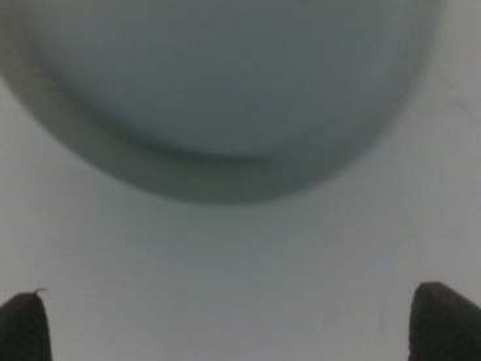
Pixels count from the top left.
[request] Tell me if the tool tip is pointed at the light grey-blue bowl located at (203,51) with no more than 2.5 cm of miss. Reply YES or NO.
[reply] NO
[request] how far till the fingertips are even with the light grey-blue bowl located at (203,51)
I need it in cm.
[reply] 14.2 cm
